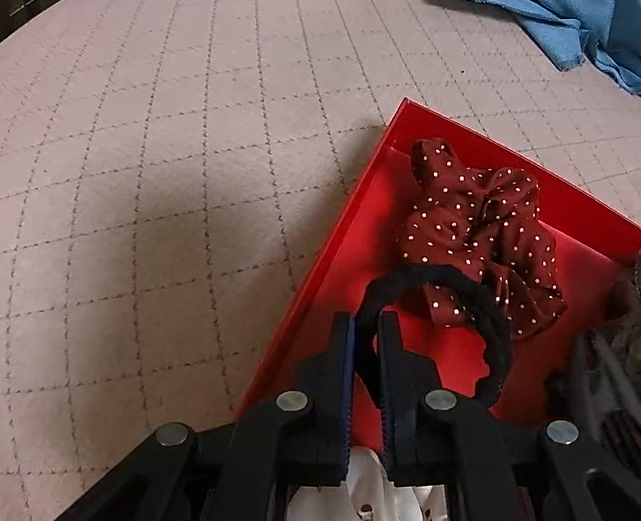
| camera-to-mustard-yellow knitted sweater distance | Not in this picture |
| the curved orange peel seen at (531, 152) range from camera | Not in the image |
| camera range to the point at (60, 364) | 5in |
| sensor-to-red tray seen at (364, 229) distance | 7in |
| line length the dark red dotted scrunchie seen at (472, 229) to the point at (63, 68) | 11in |
